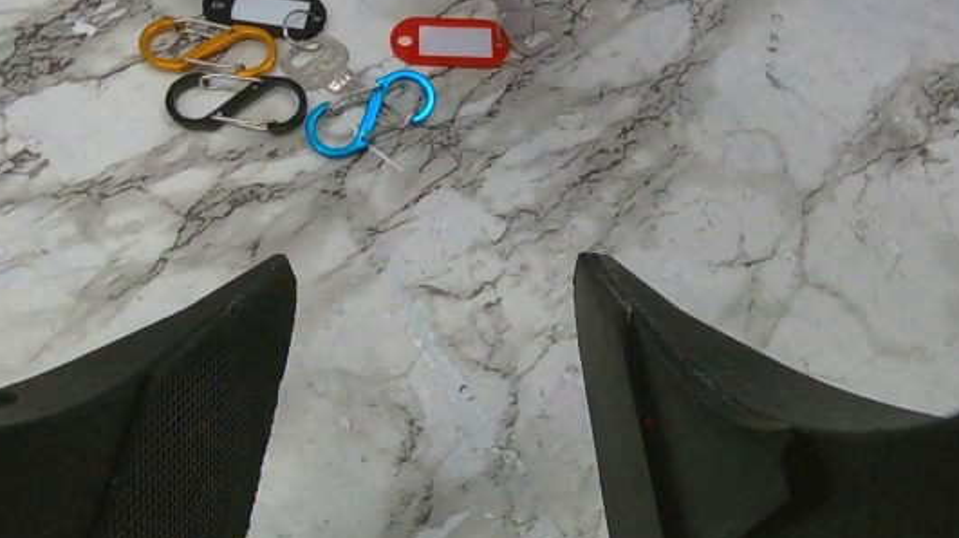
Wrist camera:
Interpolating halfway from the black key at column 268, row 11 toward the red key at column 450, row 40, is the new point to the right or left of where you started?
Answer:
right
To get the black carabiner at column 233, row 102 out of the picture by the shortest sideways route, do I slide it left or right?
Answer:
left
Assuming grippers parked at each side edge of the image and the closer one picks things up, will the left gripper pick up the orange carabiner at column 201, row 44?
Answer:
yes
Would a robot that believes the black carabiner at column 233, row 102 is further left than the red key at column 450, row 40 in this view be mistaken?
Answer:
no
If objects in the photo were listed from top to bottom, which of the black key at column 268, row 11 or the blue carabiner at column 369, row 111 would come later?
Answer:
the blue carabiner
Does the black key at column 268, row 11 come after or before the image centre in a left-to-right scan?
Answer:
before
